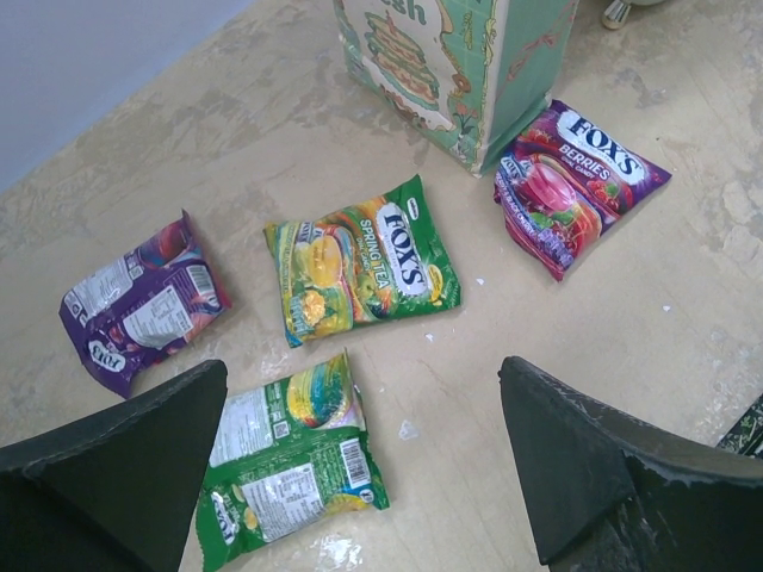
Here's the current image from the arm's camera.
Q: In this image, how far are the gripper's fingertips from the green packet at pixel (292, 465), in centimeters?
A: 26.0
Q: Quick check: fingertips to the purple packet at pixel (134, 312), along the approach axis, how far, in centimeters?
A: 19.9
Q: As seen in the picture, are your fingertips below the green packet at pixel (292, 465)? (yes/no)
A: No.
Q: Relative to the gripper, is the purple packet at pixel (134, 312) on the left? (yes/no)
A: Yes.
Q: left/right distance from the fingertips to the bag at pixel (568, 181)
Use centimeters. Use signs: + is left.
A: -17.4
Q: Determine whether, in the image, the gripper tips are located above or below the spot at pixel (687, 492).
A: Above.
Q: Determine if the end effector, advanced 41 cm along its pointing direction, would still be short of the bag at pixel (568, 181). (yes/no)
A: No.
